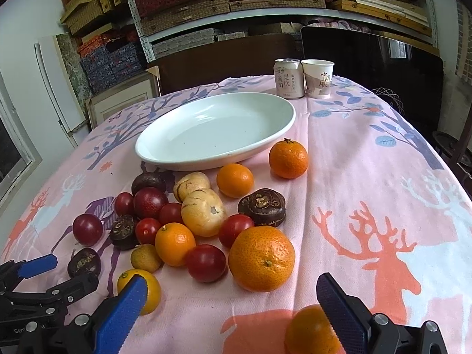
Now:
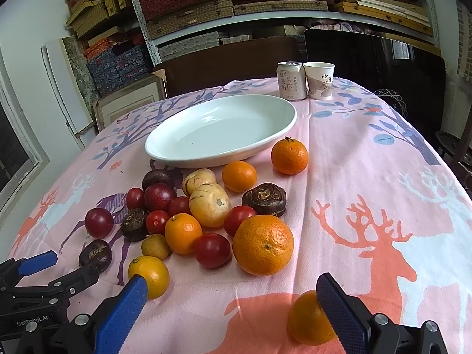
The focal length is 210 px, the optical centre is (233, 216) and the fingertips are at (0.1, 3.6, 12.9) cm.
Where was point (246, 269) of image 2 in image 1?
[243, 285]
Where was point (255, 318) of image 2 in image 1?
[253, 336]
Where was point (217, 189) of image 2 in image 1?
[211, 196]
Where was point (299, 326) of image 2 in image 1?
[299, 343]
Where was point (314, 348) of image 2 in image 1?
out of view
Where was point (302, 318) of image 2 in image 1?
[302, 334]
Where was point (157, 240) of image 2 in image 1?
[146, 251]
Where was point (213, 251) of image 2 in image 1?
[207, 265]
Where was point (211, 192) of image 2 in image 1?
[204, 200]
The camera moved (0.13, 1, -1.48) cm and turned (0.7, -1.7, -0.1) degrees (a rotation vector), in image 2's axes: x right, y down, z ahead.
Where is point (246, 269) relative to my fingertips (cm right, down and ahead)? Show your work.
In image 1: (243, 285)
Lens distortion: too large to triangulate
Estimated depth ~ 15.2 cm
Right of the camera = (x - centre x) * depth / focal length = (246 - 233) * 15.2 / 210 = 0.9 cm
Down from the camera = (y - centre y) * depth / focal length = (269 - 216) * 15.2 / 210 = 3.8 cm
Offset = (right, down, depth) - fingertips = (0.9, 3.8, 15.2) - (0.1, 3.6, 12.9) = (0.8, 0.2, 2.3) cm
Would the fingertips close on that exact spot? no
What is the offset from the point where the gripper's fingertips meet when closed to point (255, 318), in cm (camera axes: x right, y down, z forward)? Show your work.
In image 1: (253, 336)
Lens distortion: too large to triangulate
Estimated depth ~ 14.1 cm
Right of the camera ~ 1.6 cm
Down from the camera ~ 7.5 cm
Offset = (right, down, depth) - fingertips = (1.6, 7.5, 14.1) - (0.1, 3.6, 12.9) = (1.5, 3.9, 1.2) cm
Would the fingertips close on that exact spot? no
